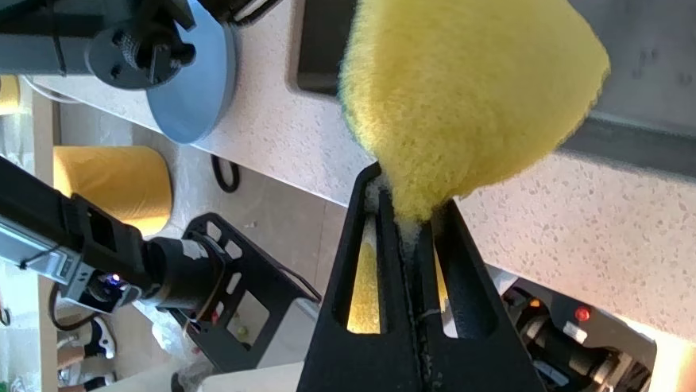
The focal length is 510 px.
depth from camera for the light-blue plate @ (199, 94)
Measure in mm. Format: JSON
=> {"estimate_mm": 650}
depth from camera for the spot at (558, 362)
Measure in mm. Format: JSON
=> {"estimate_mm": 1033}
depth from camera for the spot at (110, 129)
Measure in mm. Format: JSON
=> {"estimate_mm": 2901}
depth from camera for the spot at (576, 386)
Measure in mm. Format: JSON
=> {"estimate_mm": 991}
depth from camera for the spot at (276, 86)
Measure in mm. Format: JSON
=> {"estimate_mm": 562}
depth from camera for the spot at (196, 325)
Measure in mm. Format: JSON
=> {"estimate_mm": 673}
